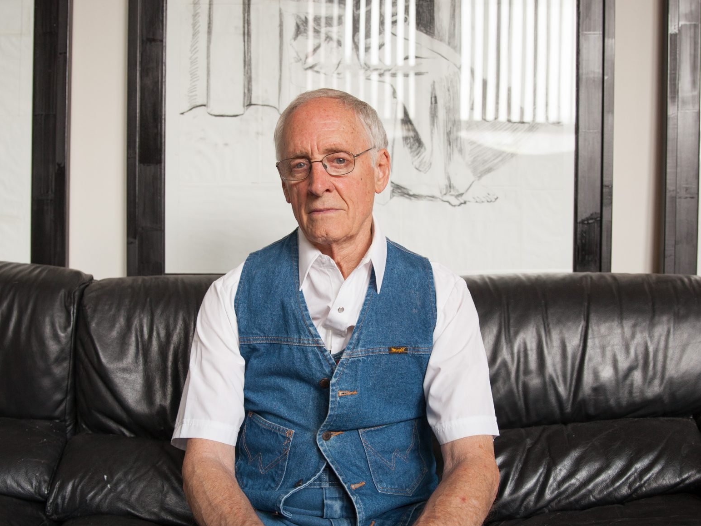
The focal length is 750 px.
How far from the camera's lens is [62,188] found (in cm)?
251

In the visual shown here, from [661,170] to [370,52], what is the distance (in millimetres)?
1044

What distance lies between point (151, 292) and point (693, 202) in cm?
175

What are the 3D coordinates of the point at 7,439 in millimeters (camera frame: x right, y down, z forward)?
(-909, 468, 1987)

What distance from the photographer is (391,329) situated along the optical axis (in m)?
1.56

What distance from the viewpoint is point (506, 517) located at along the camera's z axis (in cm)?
189

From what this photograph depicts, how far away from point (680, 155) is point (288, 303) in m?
1.57

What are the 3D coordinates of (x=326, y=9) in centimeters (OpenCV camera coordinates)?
(-8, -81, 246)

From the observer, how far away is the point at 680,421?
205cm

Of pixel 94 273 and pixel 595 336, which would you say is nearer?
pixel 595 336

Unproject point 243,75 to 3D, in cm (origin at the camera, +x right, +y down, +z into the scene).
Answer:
(-35, -61, 247)

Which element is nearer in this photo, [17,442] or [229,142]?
[17,442]

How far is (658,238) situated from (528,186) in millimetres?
484

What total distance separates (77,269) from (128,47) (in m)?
0.74

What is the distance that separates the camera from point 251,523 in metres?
1.34

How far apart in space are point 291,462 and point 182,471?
240mm

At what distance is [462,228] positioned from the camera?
252cm

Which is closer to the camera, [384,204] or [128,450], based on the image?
[128,450]

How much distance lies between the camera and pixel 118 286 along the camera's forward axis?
2.16m

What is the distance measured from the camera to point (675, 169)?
8.13 feet

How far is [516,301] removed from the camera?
2.13 metres
